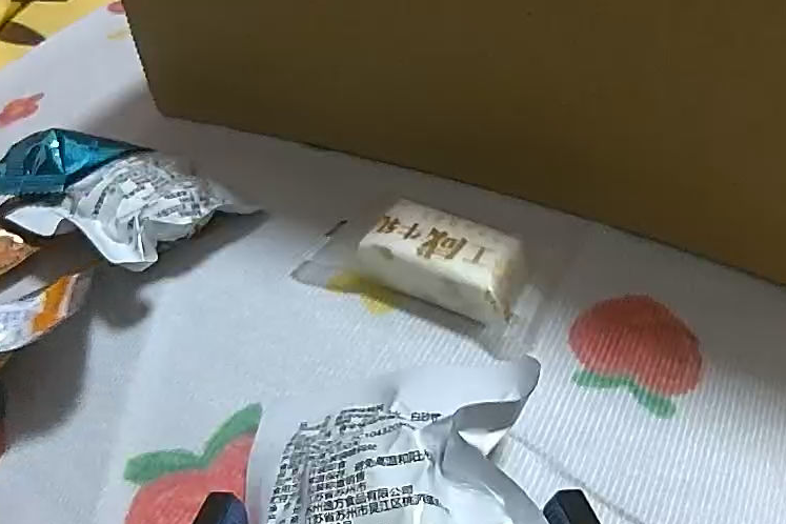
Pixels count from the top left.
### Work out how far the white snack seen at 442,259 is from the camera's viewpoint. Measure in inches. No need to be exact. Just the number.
6

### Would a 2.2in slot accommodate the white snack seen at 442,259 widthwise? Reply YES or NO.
YES.

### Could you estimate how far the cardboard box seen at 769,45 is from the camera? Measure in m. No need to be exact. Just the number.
0.11

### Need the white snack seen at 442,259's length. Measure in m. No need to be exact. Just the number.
0.04

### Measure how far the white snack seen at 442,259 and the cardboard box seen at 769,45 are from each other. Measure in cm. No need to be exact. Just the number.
9

